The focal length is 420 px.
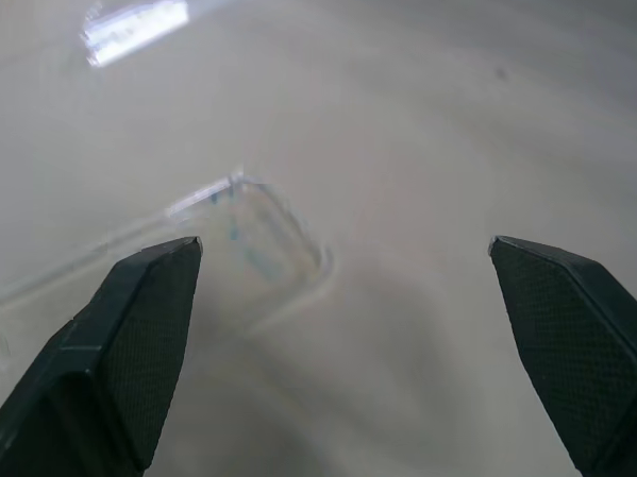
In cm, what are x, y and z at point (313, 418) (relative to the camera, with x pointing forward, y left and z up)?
(11.8, 0.2, -5.1)

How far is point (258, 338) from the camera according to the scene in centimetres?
13.5

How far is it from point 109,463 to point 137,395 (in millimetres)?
11

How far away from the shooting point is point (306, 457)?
11.0 centimetres

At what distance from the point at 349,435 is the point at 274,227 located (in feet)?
0.260

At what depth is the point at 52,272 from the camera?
0.145m

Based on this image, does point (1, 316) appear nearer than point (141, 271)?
No

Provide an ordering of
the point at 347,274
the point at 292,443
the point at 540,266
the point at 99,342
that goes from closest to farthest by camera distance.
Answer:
the point at 99,342 → the point at 540,266 → the point at 292,443 → the point at 347,274

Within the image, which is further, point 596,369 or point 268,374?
point 268,374

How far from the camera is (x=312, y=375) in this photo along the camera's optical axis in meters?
0.127

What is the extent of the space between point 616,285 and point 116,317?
0.080m

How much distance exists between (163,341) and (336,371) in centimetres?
6.5

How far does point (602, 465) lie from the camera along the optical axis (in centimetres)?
6.5

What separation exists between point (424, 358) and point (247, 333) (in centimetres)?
5.6

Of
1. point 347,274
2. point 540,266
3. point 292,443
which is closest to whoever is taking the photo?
point 540,266

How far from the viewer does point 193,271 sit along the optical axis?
0.320 ft

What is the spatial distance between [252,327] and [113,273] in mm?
71

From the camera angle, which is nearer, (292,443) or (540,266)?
(540,266)

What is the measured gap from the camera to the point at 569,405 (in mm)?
72

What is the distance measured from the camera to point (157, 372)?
0.240ft

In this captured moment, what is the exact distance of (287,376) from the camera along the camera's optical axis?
12.7cm

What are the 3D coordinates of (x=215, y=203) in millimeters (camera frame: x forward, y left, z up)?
(168, 42, 14)

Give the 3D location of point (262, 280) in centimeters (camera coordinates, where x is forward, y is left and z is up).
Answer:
(14.9, 2.0, -1.5)
